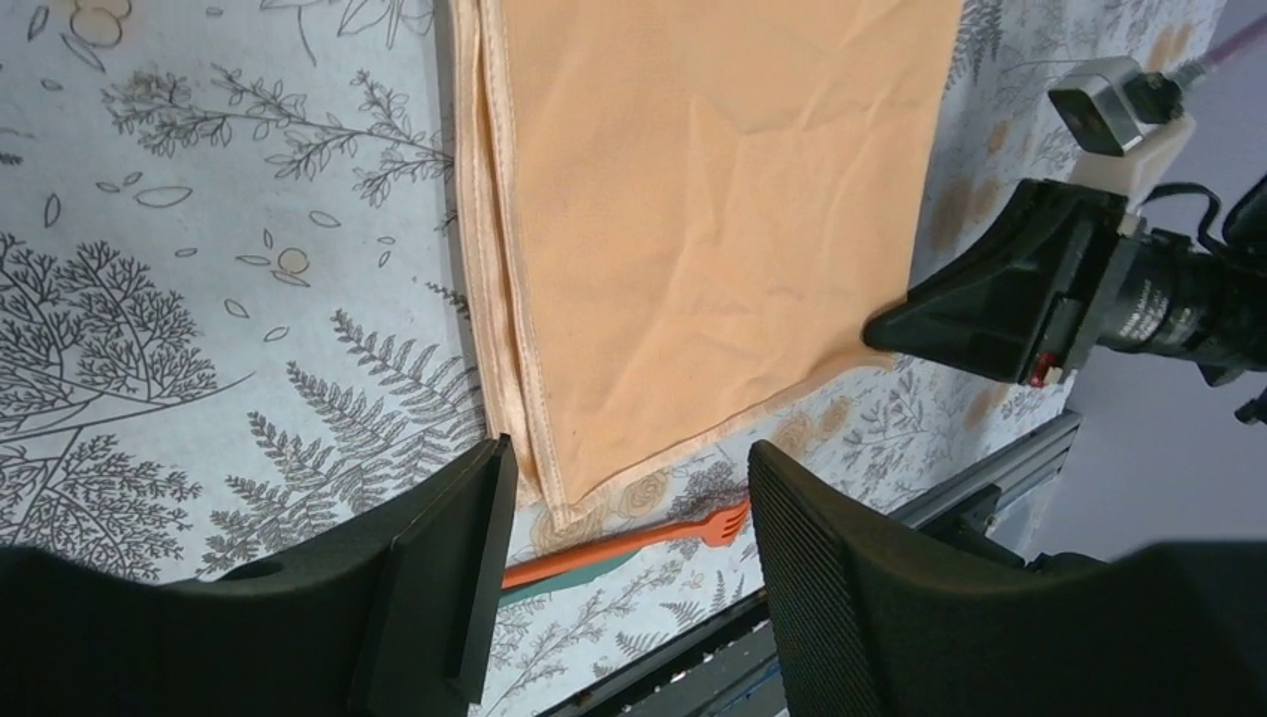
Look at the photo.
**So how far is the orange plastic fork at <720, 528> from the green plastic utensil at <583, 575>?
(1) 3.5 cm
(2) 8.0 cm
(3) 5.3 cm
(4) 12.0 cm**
2

